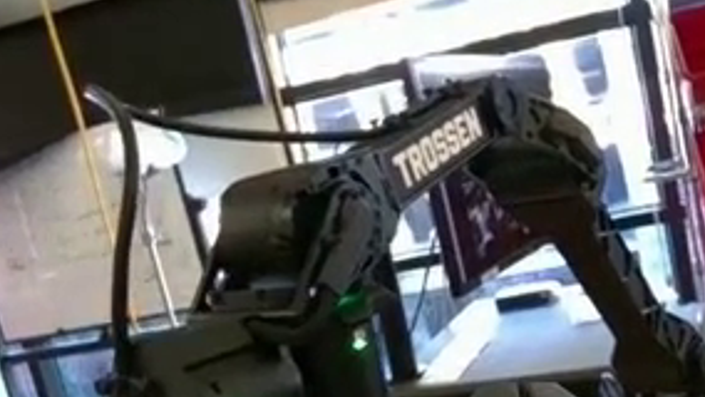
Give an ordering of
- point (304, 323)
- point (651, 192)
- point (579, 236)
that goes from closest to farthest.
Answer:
point (304, 323) → point (579, 236) → point (651, 192)

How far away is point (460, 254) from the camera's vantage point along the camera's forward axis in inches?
46.09

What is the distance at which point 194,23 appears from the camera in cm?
359.7

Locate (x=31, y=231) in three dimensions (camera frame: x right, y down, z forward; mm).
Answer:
(-1386, 158, 3683)

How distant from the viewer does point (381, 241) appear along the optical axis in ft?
1.349

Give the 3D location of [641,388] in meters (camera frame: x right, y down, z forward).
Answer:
(0.268, 0.176, 0.708)

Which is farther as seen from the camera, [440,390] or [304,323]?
[440,390]

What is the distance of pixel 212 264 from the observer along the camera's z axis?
412 millimetres

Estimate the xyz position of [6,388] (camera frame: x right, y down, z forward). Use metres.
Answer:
(-1.550, 0.866, 3.745)

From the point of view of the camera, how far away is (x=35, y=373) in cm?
373.5

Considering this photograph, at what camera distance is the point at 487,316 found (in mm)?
1636

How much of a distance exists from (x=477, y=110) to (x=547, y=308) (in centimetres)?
113.7

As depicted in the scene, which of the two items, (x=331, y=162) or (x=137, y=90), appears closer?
(x=331, y=162)

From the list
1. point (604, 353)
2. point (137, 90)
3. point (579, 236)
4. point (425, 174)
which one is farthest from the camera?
point (137, 90)

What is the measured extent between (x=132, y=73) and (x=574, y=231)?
3283 mm

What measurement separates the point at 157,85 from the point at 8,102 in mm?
630

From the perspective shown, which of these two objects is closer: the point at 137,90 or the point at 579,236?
the point at 579,236

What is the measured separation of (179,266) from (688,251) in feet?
7.089

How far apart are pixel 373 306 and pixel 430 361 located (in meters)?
1.031

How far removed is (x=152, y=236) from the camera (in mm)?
3624

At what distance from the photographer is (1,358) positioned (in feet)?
12.250

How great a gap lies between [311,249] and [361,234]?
2.6 centimetres

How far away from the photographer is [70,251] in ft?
12.023
